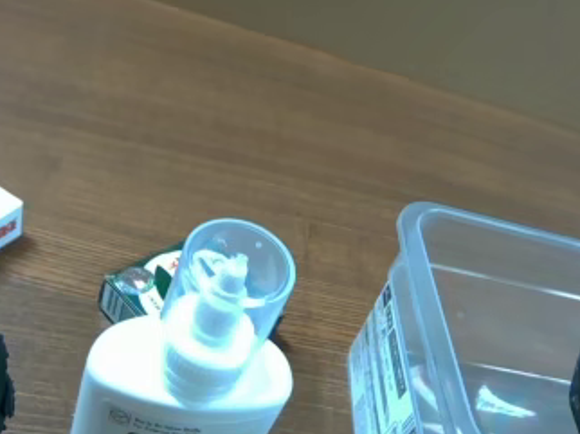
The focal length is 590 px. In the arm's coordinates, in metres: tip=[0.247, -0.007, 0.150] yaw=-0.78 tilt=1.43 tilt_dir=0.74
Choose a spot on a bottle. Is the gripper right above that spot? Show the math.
Bottle: at (188, 380)
Going straight down, the gripper lands: below the picture
Gap right in the picture ≈ -0.009 m
Gap up in the picture ≈ 0.033 m
Picture right, in the arm's axes = (cos(yaw), sin(yaw)) = (cos(-0.78), sin(-0.78)) = (0.711, -0.703)
Picture up, in the arm's axes = (-sin(yaw), cos(yaw)) = (0.703, 0.711)
Move = gap right · picture right + gap up · picture up = -0.009 · (0.711, -0.703) + 0.033 · (0.703, 0.711) = (0.017, 0.030) m
Goal = tip + move = (0.247, -0.007) + (0.017, 0.030) = (0.264, 0.023) m
Distance to move = √(0.017² + 0.030²) = 0.034 m
Lined up (within 0.02 m)? 0.034 ≥ 0.02, so no
